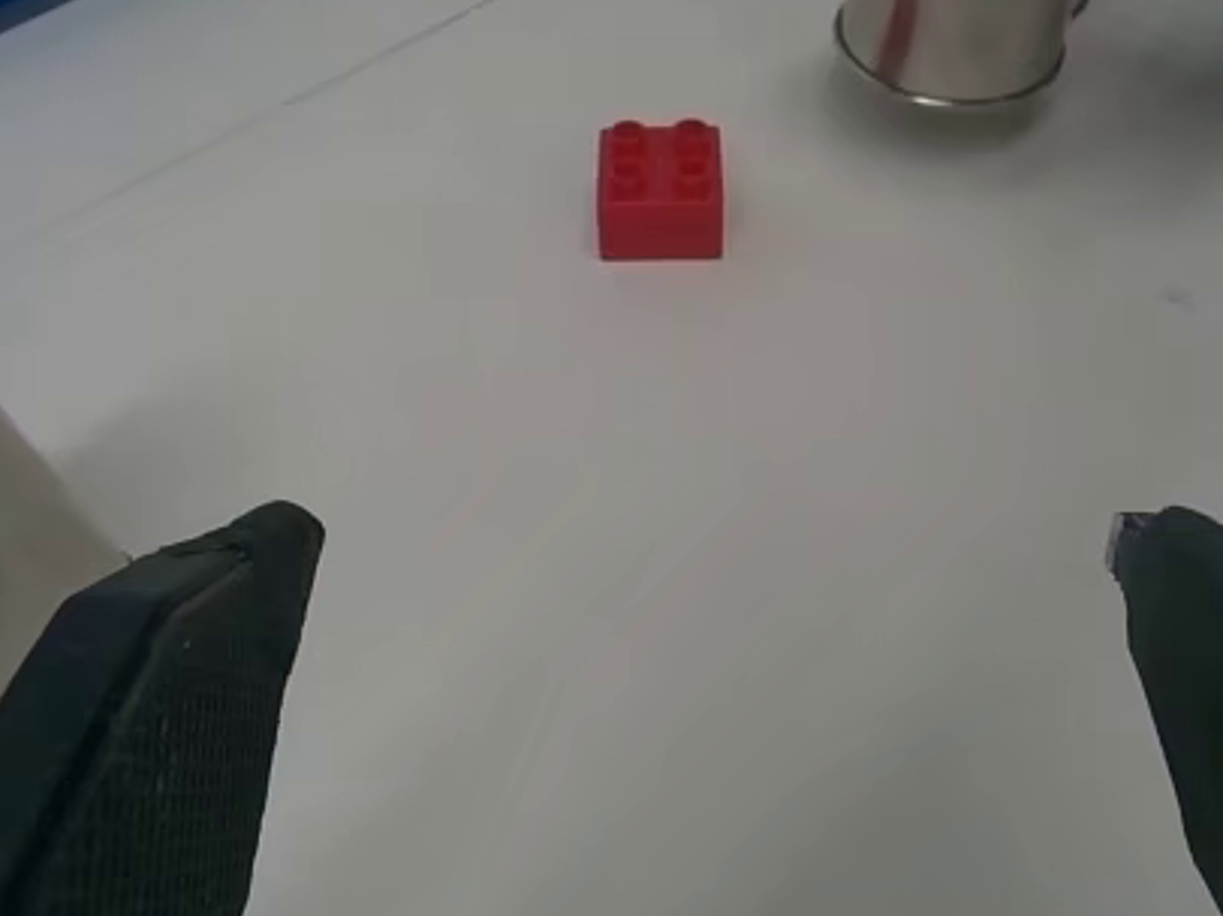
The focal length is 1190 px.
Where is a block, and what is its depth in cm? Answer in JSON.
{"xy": [661, 191], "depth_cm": 29.1}
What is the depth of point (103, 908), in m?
0.063
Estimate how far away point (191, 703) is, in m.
0.075
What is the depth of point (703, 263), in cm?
29.8
